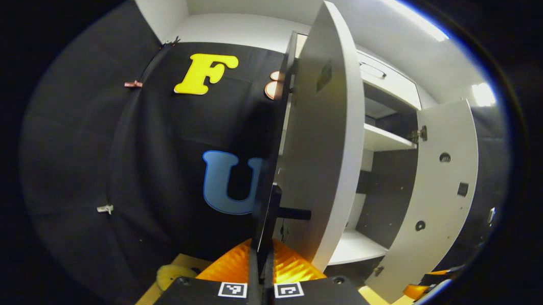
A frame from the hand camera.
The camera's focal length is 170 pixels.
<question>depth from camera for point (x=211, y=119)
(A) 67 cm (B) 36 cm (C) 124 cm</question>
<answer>A</answer>
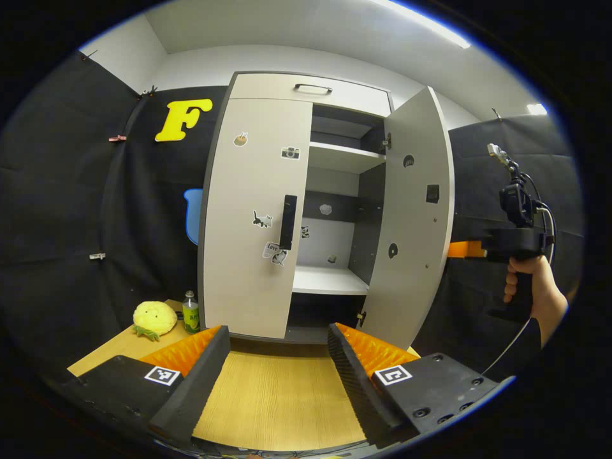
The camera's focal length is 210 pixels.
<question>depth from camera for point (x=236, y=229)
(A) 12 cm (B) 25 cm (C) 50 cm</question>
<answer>C</answer>
